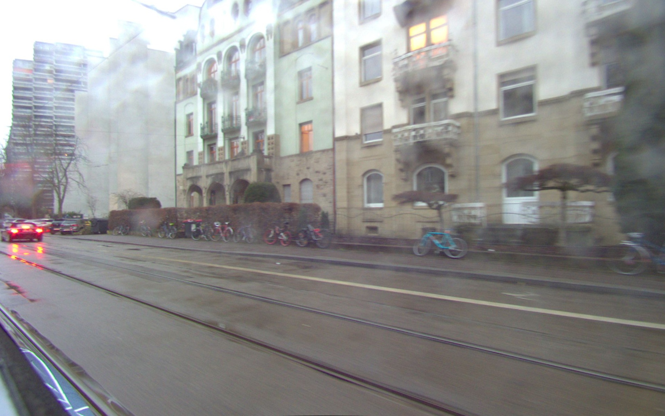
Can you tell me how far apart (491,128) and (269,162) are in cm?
1402

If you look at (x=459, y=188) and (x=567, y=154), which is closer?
(x=567, y=154)

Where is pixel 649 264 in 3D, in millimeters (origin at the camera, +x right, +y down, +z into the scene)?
(7020, 1222, 7535)

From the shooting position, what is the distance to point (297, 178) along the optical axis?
75.9 ft

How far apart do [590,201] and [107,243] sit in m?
25.4

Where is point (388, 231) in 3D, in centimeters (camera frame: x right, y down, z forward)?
(333, 128, 1876)

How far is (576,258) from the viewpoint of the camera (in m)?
8.52

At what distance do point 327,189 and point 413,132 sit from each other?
7065 mm

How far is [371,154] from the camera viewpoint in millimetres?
19515

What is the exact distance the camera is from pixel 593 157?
41.7ft

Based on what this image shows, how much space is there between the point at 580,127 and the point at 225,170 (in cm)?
2073

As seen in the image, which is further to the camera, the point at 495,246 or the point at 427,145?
the point at 427,145

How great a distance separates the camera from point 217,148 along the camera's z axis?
28595 mm

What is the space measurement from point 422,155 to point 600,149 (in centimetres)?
699

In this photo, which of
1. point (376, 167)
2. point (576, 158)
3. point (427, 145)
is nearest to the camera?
point (576, 158)

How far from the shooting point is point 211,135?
98.3ft

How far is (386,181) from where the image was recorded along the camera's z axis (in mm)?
18928

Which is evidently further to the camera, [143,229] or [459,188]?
[143,229]

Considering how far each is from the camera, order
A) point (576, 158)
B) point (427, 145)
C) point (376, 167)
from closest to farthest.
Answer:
point (576, 158) < point (427, 145) < point (376, 167)

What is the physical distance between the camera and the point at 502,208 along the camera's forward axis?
49.9ft

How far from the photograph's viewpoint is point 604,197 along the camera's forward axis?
12673 mm

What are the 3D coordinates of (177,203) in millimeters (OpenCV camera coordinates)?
(-14674, -323, 33725)

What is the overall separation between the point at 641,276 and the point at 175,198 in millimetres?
39900
